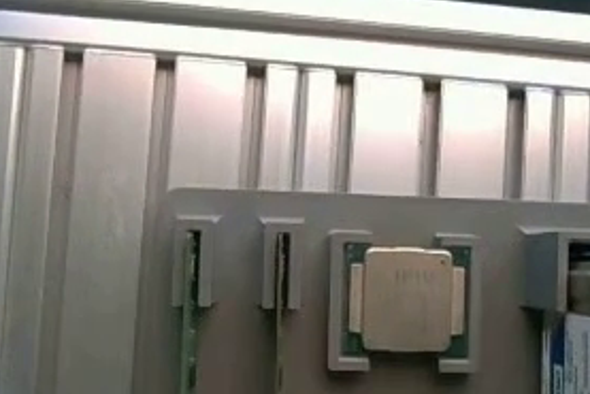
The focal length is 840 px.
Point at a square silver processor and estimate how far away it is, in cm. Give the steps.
Location: (407, 284)
Opposite edges: (406, 248), (406, 352)
Apparent span = 352 − 248 = 104 px
Actual span ≈ 4.4 cm
Depth = focal length × actual span / apparent span = 840 × 4.4 / 104 = 35.5 cm
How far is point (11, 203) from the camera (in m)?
0.358
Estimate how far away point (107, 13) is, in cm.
37.0
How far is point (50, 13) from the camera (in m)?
0.366
